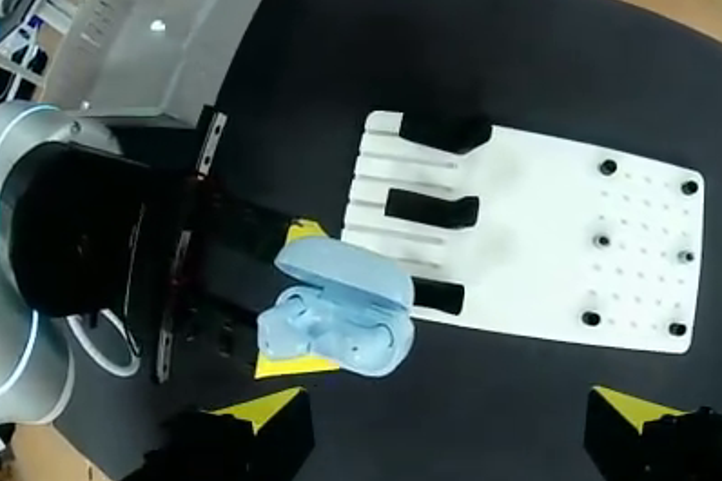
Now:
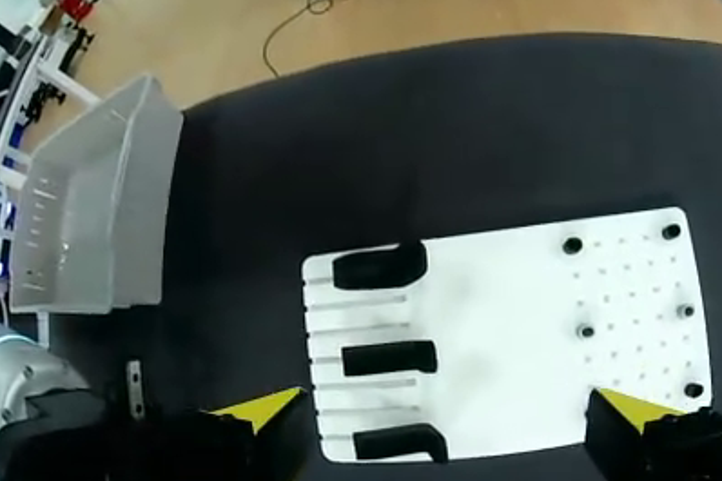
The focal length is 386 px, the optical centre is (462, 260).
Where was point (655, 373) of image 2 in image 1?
[649, 301]
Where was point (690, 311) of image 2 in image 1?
[689, 257]
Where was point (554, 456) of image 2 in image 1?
[545, 349]
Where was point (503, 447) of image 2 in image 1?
[504, 324]
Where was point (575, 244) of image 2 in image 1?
[611, 166]
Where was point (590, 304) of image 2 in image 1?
[609, 221]
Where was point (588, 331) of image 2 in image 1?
[603, 241]
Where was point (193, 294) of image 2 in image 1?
[243, 124]
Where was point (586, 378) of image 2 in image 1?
[592, 283]
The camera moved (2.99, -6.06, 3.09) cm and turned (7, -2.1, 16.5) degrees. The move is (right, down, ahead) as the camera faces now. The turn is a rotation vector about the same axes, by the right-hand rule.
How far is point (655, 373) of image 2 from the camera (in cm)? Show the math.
Match in image 1: (649, 301)
Lens distortion: too large to triangulate
Depth by eye ≈ 24.3 cm
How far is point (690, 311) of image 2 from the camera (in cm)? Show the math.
Match in image 1: (689, 257)
Lens distortion: too large to triangulate
Depth by eye ≈ 24.2 cm
